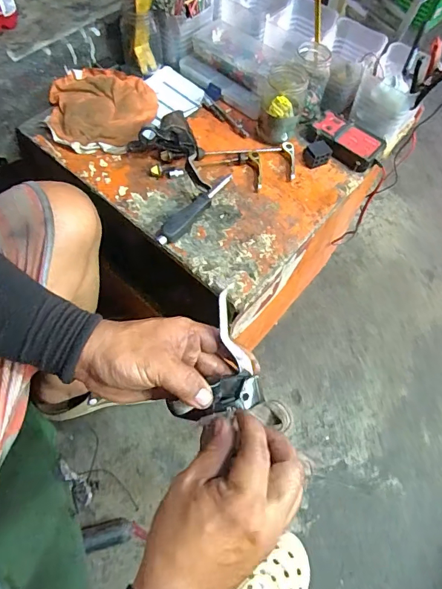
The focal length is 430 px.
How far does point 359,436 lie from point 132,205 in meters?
0.675

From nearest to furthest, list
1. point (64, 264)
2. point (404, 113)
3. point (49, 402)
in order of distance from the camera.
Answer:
point (64, 264)
point (404, 113)
point (49, 402)

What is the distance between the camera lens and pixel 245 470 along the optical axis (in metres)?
0.339

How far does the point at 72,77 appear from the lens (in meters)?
0.626

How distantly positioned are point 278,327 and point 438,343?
38.1 cm

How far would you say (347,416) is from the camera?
3.099ft

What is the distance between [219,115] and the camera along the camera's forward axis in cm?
64.5

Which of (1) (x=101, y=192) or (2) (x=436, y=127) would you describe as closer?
(1) (x=101, y=192)

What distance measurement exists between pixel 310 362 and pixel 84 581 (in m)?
0.602

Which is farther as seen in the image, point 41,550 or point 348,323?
point 348,323

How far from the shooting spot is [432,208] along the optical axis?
48.03 inches

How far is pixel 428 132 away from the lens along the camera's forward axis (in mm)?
1278

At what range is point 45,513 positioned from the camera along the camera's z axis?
22.07 inches

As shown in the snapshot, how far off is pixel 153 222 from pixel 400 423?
703mm

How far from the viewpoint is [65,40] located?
0.598 meters

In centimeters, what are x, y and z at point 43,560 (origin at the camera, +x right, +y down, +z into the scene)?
(-20.5, 30.1, 53.6)

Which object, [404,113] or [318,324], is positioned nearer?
[404,113]

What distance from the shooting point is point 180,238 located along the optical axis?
1.789 feet

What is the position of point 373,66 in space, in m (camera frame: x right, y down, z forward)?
(0.224, -0.335, 0.588)

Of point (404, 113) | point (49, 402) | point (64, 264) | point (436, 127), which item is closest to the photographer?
point (64, 264)

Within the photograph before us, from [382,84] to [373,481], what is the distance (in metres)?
0.725

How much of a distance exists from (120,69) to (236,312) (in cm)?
45.0

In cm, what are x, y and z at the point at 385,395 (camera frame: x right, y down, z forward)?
(35.7, 21.2, 97.1)
